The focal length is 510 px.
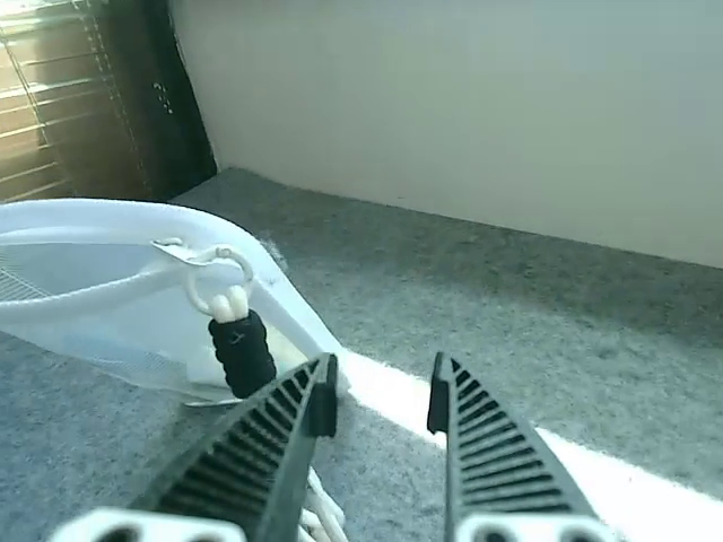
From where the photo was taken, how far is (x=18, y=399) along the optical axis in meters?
0.39

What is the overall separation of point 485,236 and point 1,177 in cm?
54.7

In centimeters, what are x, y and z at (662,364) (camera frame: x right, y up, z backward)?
(18.9, -6.1, -33.5)

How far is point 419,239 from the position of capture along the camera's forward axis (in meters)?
0.51

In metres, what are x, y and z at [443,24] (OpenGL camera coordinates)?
(0.060, 0.216, -0.445)

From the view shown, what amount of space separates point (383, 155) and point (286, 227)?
0.14 meters

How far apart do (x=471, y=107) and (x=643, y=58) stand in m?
0.15

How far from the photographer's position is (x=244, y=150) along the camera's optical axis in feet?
2.32

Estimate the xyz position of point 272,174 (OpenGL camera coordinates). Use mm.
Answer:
(-138, 133, -695)

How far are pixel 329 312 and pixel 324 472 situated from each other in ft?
0.51

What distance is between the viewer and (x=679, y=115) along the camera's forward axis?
37.5 cm

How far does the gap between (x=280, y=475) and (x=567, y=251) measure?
42.2 centimetres

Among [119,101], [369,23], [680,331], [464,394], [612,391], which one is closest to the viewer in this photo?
[464,394]

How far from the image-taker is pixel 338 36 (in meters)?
0.52

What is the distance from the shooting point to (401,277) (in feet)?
1.51

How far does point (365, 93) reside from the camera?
533 millimetres

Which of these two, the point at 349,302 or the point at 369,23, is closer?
the point at 349,302

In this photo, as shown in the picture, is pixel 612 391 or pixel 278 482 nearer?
pixel 278 482

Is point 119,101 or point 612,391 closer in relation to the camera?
point 612,391

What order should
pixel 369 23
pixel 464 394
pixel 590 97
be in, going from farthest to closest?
pixel 369 23, pixel 590 97, pixel 464 394

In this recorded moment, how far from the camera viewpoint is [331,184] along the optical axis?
0.64 m

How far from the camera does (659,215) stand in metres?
0.42
